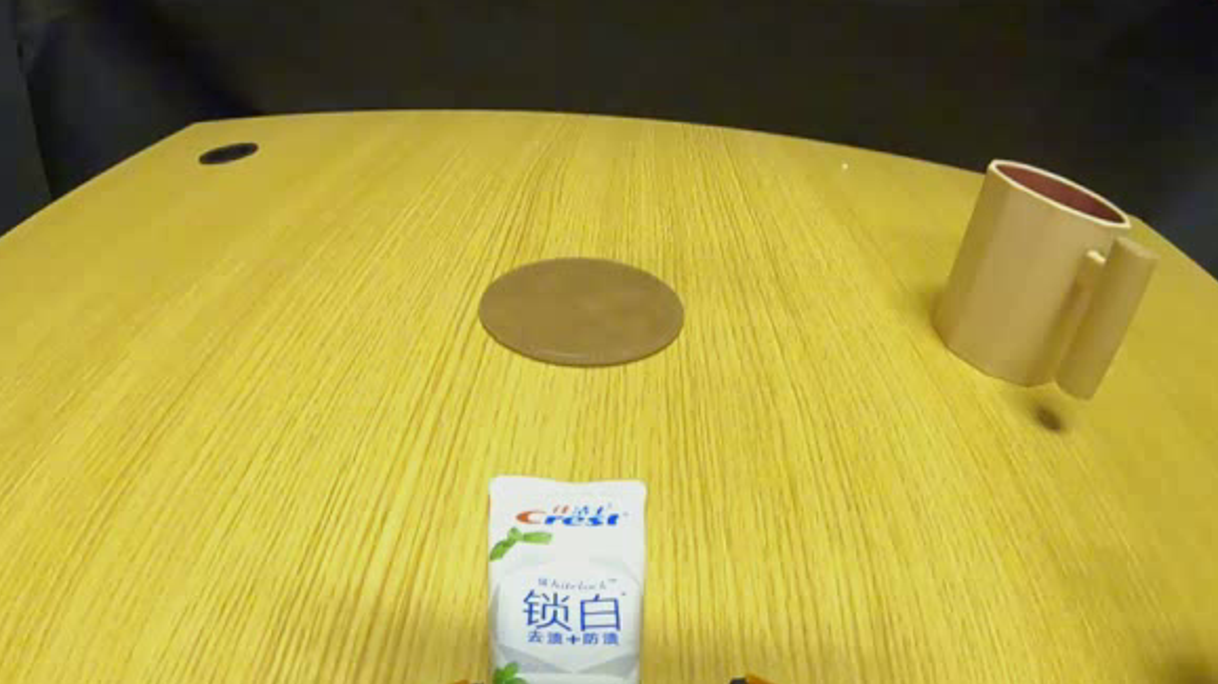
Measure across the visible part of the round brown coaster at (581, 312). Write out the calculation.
Physical size ≈ 9.2 cm
Edges: (478, 312), (682, 312)
Apparent size = 682 − 478 = 204 px
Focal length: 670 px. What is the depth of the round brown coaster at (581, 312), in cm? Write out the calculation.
Depth = focal length × physical size / apparent size = 670 × 9.2 / 204 = 30.2 cm
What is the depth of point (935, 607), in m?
0.18
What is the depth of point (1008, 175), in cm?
25.9
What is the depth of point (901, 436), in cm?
24.6
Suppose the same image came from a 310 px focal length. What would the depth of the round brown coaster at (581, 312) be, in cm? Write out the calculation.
Depth = focal length × physical size / apparent size = 310 × 9.2 / 204 = 14.0 cm
